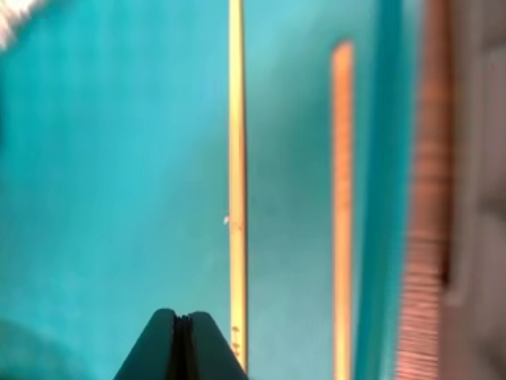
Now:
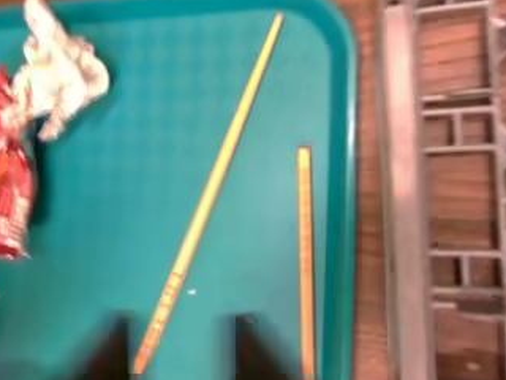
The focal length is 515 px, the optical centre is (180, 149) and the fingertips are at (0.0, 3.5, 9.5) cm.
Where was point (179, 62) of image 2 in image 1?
out of view
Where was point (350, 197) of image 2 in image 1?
[405, 108]
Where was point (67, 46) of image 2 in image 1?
out of view
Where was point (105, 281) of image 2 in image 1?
[83, 222]
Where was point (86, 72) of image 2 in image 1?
out of view
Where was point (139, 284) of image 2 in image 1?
[127, 223]
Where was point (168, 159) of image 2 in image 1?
[157, 65]
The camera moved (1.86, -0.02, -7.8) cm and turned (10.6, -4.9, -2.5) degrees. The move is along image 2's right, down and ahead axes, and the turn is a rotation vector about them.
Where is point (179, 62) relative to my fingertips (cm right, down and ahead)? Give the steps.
Same point in image 1: out of view, so can't triangulate
Depth by eye: about 33.1 cm
Right of the camera = (x - centre x) * depth / focal length = (179 - 180) * 33.1 / 515 = -0.1 cm
Down from the camera = (y - centre y) * depth / focal length = (62 - 149) * 33.1 / 515 = -5.6 cm
From the fingertips = (right, down, depth) - fingertips = (-0.1, -5.6, 33.1) - (0.0, 3.5, 9.5) = (-0.1, -9.1, 23.6) cm
Is that point where the fingertips would close? no
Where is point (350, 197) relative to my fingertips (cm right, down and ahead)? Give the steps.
Same point in image 1: (405, 108)
Lens distortion: small
Without the rotation = (405, 108) rotated by (-10.6, 4.9, 2.5) degrees = (460, 215)
Shift in x = 460 - 350 = 110 px
Pixels from centre = 460 - 180 = 280 px
Depth = (focal length * move right - pixels from centre * move ahead) / shift = (515 * 1.86 - 280 * (-7.8)) / 110 = (957.9 - (-2184)) / 110 = 3141.9 / 110 = 28.6 cm
Right of the camera = (x - centre x) * depth / focal length = (350 - 180) * 28.6 / 515 = 9.4 cm
Down from the camera = (y - centre y) * depth / focal length = (197 - 149) * 28.6 / 515 = 2.7 cm
From the fingertips = (right, down, depth) - fingertips = (9.4, 2.7, 28.6) - (0.0, 3.5, 9.5) = (9.4, -0.8, 19.1) cm
Is that point where the fingertips would close? no
